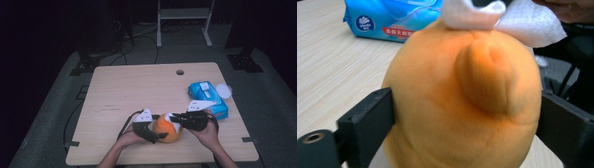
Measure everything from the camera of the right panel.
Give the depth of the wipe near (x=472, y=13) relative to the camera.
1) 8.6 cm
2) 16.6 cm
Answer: 1
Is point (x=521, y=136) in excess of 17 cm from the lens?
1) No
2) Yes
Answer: 1
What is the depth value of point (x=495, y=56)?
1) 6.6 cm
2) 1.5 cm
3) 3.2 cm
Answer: 1
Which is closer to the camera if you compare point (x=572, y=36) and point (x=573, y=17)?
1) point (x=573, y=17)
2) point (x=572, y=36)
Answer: 1
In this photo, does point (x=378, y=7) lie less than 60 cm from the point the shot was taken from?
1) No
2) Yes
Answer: 2
